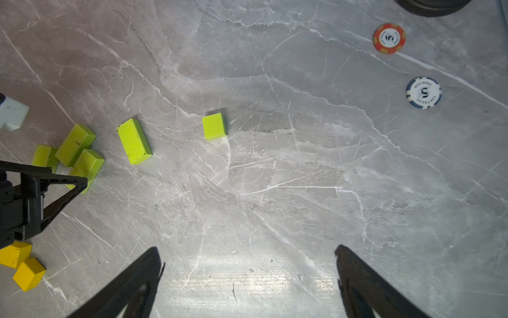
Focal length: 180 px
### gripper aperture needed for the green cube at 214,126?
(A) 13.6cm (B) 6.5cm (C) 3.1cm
C

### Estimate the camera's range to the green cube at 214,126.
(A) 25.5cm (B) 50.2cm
A

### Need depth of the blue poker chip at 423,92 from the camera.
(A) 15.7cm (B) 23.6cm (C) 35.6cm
B

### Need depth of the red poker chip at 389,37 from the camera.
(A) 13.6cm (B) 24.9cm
B

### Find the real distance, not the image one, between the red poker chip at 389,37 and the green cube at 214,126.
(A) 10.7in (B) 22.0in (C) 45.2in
A

